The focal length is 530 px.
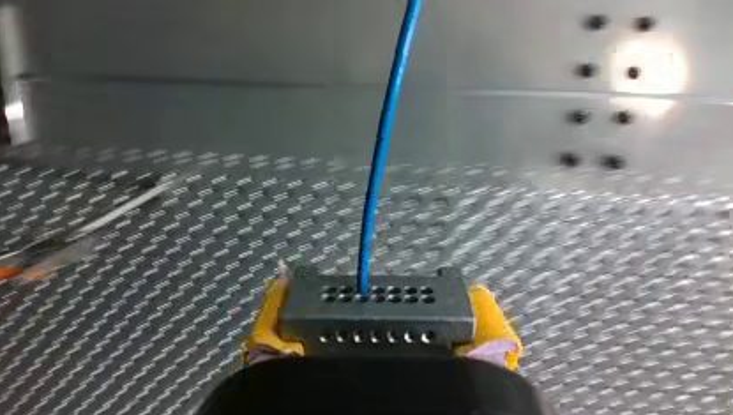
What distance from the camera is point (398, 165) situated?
0.394 metres

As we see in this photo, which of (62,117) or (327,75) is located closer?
(327,75)

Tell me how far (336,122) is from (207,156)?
0.339 ft

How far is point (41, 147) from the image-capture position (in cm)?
42.1

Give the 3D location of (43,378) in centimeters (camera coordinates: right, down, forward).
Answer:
(-29.5, 15.7, 48.5)

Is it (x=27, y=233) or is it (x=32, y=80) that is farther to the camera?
(x=27, y=233)

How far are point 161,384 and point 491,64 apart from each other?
15.22 inches

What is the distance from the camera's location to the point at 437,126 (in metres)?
0.382

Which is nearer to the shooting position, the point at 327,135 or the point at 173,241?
the point at 327,135

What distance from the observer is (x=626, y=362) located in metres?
0.421

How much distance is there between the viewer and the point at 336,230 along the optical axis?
415 mm

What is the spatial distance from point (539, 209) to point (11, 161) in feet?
1.354

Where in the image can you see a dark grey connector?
[375, 311]

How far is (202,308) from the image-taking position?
1.469ft

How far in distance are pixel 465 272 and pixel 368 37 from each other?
19.0 cm

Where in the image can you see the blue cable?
[380, 156]

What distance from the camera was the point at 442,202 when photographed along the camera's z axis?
399 mm

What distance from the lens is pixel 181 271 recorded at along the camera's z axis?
1.443ft

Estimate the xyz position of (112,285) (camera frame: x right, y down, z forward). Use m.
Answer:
(-0.214, 0.066, 0.450)
